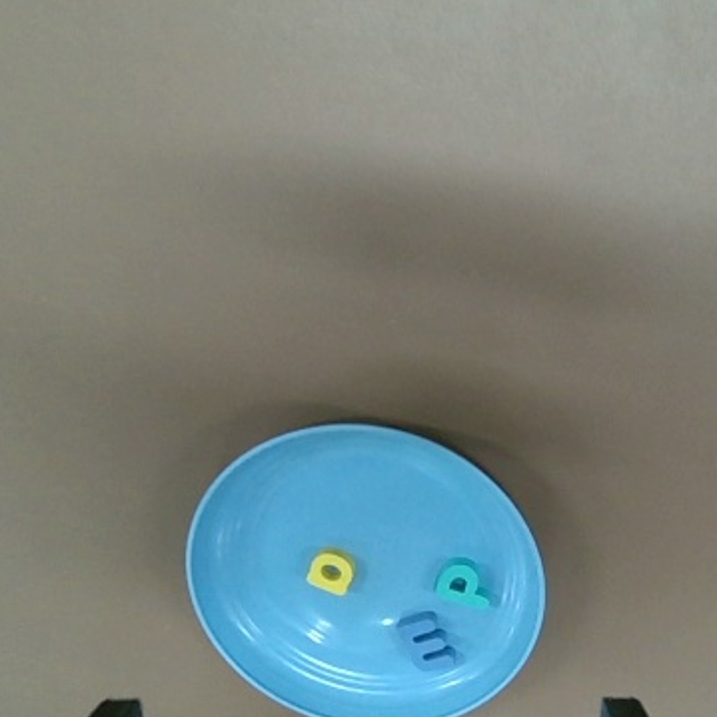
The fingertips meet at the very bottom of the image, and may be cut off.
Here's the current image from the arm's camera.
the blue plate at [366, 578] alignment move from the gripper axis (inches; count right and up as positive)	-1, -2
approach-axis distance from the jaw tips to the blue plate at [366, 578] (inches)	11
